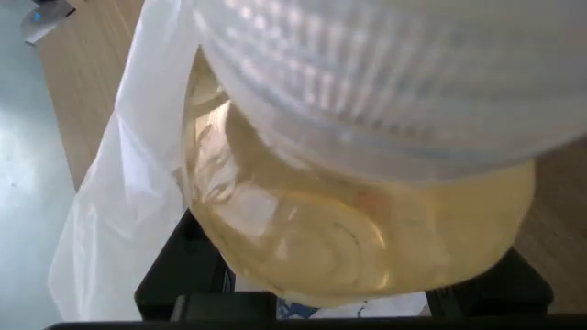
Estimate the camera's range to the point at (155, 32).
170 millimeters.
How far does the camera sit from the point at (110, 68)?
348 millimeters.
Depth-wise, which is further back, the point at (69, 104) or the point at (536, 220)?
The point at (69, 104).
